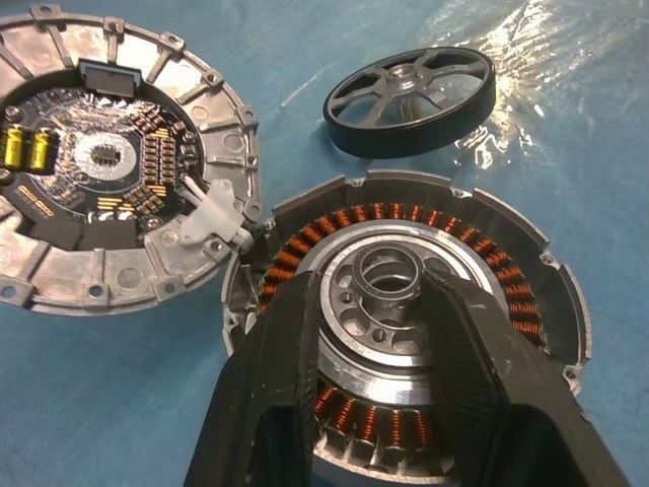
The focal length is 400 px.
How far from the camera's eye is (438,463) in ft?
0.255

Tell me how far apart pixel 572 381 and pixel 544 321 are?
0.021 meters

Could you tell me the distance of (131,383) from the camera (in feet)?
0.426

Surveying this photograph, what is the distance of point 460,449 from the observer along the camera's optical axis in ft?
0.234

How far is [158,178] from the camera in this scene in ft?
0.388

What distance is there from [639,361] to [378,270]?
103 millimetres

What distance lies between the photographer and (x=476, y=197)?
125 millimetres

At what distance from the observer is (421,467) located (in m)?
0.078

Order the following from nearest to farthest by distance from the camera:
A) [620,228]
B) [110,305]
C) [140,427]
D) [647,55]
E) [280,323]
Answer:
[280,323] → [110,305] → [140,427] → [620,228] → [647,55]

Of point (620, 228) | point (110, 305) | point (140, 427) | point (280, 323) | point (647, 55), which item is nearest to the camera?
point (280, 323)

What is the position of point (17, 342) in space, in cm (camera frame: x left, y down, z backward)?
(10.6, 3.3, -13.9)

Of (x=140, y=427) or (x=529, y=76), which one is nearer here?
(x=140, y=427)

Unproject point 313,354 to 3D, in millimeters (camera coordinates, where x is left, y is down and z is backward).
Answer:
(2, 20, -74)

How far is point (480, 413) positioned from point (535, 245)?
6.8 centimetres

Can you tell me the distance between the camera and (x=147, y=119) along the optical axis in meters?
0.122

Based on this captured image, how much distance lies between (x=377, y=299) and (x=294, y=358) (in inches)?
1.55

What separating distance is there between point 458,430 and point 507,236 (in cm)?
6.8

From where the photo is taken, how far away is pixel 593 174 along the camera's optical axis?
0.657ft

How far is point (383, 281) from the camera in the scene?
111 millimetres

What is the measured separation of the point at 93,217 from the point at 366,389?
0.273ft

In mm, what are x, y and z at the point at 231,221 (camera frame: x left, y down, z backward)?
(26, -7, -116)

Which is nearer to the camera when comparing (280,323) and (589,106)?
(280,323)

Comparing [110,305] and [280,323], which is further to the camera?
[110,305]
